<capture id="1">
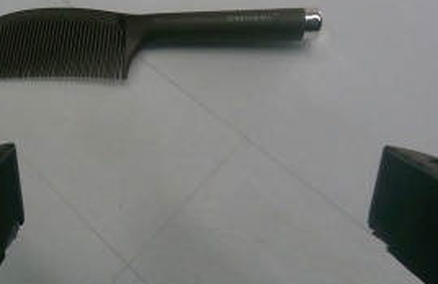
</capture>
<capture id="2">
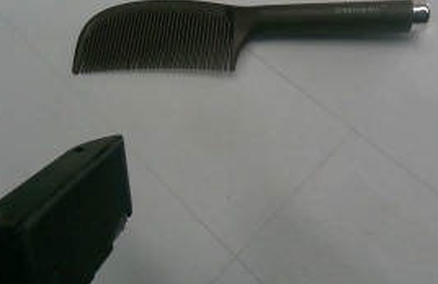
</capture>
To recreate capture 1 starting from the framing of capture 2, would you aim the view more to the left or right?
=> right
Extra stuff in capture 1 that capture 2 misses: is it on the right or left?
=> right
